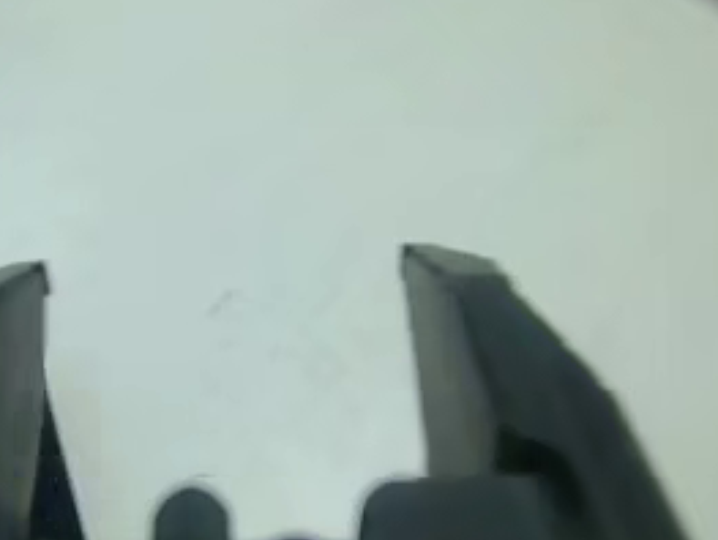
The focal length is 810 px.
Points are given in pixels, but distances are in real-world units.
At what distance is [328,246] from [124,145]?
0.08m

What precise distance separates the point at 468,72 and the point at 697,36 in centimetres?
19.0

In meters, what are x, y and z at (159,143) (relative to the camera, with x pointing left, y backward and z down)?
(0.075, -0.300, -0.048)

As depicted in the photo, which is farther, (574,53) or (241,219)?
(574,53)

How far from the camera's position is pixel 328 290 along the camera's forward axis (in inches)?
11.24

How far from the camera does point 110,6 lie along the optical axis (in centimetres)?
34.2

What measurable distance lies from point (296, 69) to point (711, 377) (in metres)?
0.21

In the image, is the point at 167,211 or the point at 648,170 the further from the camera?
the point at 648,170

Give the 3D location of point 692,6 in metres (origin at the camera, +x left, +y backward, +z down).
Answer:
(-0.202, -0.552, -0.162)

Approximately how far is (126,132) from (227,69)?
65 mm

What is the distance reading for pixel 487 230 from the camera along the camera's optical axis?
1.115 ft

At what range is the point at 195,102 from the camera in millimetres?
322

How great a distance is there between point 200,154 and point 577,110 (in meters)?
0.21

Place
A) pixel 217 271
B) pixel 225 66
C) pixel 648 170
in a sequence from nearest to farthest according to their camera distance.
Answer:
pixel 217 271, pixel 225 66, pixel 648 170

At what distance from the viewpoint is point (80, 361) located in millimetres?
229

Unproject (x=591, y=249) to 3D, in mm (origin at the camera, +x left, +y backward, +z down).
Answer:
(-94, -357, -8)

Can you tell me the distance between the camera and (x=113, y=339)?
0.24 m

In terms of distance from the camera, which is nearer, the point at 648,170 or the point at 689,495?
the point at 689,495

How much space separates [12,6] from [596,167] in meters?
0.27

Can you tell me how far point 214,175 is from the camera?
300mm

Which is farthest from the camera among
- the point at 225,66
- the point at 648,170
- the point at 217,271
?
the point at 648,170

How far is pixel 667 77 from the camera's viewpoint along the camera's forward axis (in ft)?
1.58

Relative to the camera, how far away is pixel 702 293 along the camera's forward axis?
0.37 m
